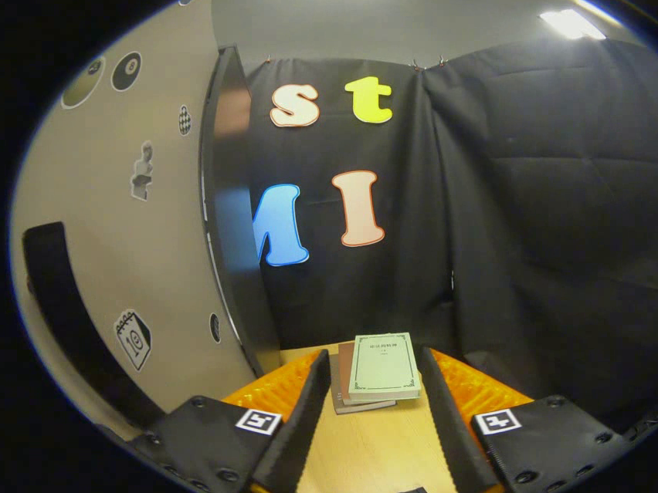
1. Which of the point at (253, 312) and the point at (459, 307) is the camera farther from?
The point at (459, 307).
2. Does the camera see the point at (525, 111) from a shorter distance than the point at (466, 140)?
Yes.
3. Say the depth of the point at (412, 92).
About 0.885 metres.
